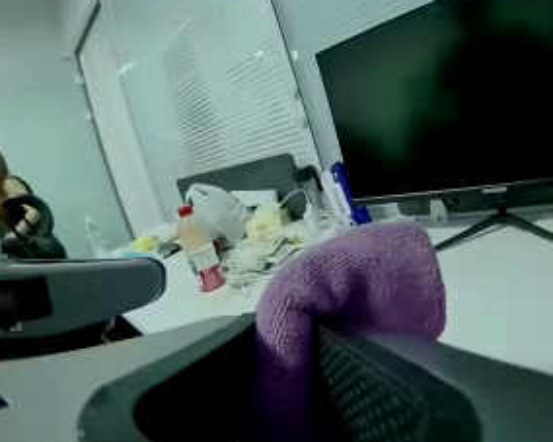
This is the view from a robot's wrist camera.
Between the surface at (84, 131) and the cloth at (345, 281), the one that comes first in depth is the cloth at (345, 281).
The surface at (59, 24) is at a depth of 199.5 cm.
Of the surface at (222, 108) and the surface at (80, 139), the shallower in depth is the surface at (222, 108).
